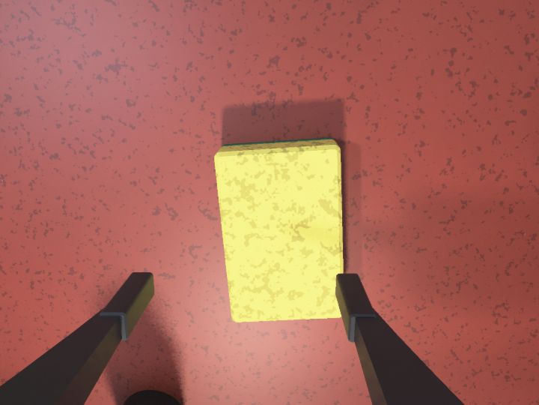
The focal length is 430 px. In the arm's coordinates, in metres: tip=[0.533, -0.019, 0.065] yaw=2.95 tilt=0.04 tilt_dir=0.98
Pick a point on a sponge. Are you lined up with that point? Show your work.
Sponge: pixel (281, 227)
Where the gripper would land: (259, 203)
Error right in the picture ≈ 0.012 m
Error up in the picture ≈ -0.013 m
Picture right, in the arm's axes = (cos(yaw), sin(yaw)) = (cos(2.95), sin(2.95)) = (-0.982, 0.190)
Picture up, in the arm's axes = (-sin(yaw), cos(yaw)) = (-0.190, -0.982)
Move = error right × picture right + error up × picture up = 0.012 × (-0.982, 0.190) + (-0.013) × (-0.190, -0.982) = (-0.009, 0.015) m
New position = tip + move = (0.533, -0.019) + (-0.009, 0.015) = (0.524, -0.004) m
Distance to move = √((-0.009)² + 0.015²) = 0.017 m
Lined up (within 0.02 m)? 0.017 < 0.02, so yes
